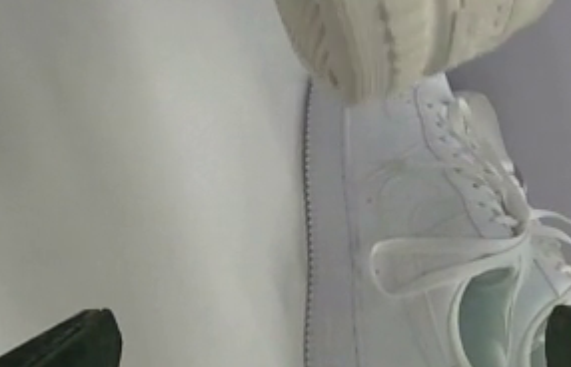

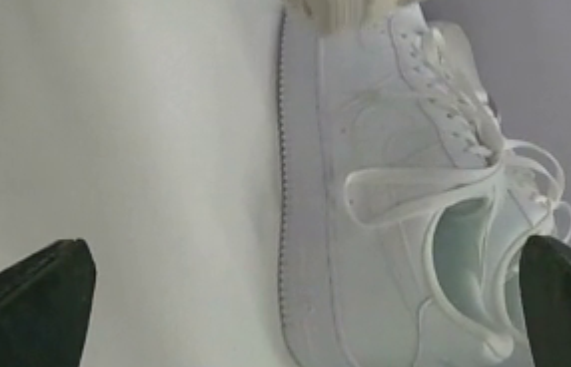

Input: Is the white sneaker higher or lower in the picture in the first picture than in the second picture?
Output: Lower
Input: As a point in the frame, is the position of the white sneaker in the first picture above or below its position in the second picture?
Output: Below
